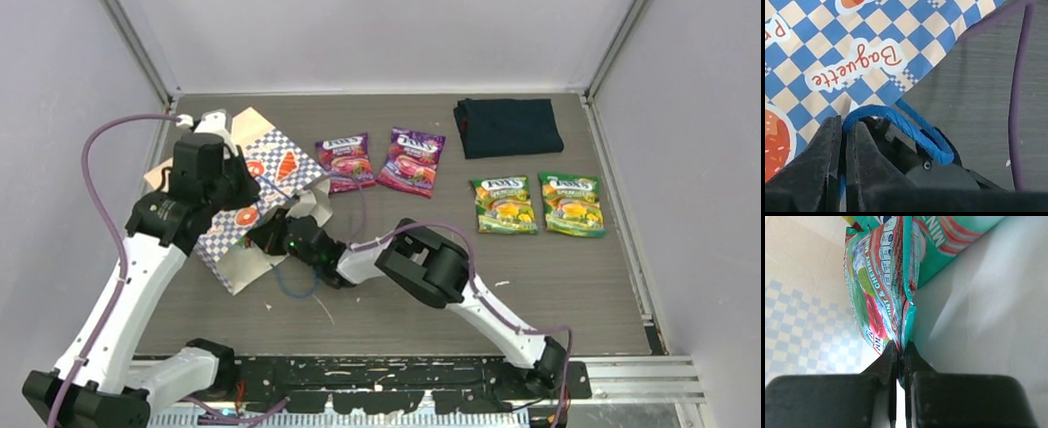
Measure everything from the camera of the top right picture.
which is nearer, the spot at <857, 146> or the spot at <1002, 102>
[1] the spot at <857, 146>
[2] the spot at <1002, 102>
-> [1]
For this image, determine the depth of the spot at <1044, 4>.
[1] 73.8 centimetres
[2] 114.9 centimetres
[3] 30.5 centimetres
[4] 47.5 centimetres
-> [4]
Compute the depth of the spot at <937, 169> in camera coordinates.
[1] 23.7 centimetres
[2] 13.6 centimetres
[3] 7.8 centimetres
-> [1]
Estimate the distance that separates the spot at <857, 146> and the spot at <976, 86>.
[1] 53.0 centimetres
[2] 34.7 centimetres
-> [2]
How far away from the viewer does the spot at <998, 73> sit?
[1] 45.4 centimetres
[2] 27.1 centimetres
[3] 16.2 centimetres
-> [1]
